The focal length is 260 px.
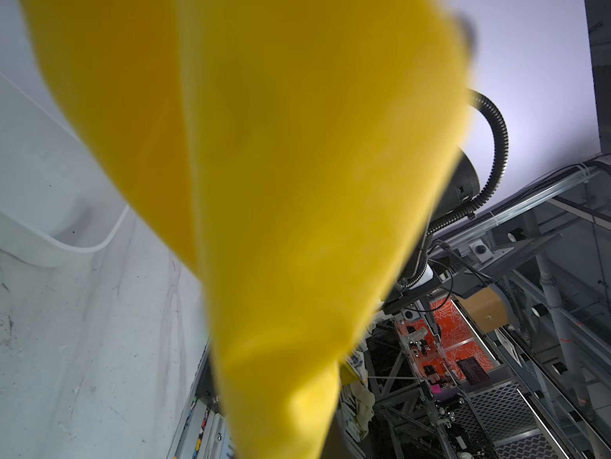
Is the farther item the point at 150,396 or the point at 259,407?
the point at 150,396

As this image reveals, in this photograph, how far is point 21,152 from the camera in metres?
0.34

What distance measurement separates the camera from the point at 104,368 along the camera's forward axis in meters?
0.32

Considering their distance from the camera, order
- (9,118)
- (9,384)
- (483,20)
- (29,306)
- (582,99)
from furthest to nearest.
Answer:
1. (582,99)
2. (483,20)
3. (9,118)
4. (29,306)
5. (9,384)

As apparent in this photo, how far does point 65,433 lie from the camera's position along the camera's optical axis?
0.859ft

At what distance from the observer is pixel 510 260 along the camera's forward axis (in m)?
0.67

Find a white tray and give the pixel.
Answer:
(26,247)

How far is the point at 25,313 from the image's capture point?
277 millimetres

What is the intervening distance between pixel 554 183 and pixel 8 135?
42.78 inches

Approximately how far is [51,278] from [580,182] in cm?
109.1

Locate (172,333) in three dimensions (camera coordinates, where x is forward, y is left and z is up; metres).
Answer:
(0.437, 0.223, -0.161)

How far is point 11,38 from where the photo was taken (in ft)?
1.38

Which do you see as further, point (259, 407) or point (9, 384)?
point (9, 384)

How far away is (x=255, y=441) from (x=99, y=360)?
37.2 centimetres

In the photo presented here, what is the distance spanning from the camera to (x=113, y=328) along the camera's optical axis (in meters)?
0.35

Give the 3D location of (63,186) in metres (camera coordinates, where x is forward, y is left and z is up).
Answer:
(0.378, 0.359, 0.060)

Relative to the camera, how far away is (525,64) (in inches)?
23.75

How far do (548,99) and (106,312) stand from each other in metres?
0.96
